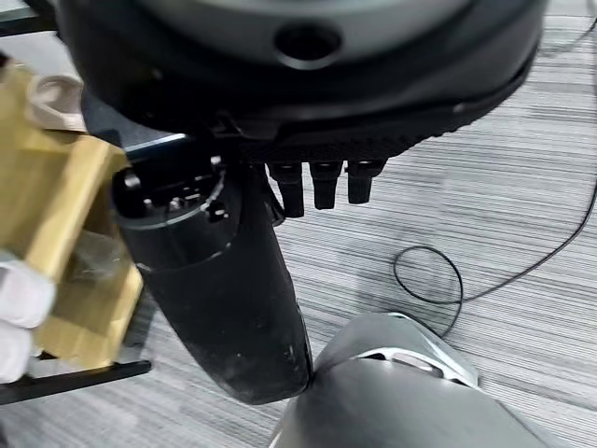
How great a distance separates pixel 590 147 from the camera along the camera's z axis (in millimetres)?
530

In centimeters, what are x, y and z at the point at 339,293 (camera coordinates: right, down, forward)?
(9.1, 12.7, 59.6)

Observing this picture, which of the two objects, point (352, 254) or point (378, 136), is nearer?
point (378, 136)

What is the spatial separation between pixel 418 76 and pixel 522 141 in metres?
0.70

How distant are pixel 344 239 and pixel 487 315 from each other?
0.29m

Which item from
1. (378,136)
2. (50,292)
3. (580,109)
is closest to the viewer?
(378,136)

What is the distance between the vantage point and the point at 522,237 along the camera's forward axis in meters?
0.52

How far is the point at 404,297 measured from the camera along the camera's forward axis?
0.56 meters

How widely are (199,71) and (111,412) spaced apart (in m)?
0.87

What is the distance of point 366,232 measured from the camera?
614mm

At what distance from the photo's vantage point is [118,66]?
0.142 feet

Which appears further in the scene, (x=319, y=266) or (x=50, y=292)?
(x=319, y=266)

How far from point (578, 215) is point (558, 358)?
0.26 meters

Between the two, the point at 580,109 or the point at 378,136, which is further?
the point at 580,109

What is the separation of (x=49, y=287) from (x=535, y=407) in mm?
784

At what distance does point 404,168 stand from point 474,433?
1.960 feet

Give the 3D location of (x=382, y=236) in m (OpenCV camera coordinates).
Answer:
(0.185, 0.007, 0.600)

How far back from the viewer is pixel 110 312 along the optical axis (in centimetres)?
62.0

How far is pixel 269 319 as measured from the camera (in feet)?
0.30

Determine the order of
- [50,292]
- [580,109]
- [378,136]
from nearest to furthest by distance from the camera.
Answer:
1. [378,136]
2. [50,292]
3. [580,109]

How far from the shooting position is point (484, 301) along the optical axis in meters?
0.51

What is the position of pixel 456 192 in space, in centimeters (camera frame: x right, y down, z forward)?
(33.0, -8.3, 58.1)

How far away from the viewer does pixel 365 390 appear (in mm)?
123
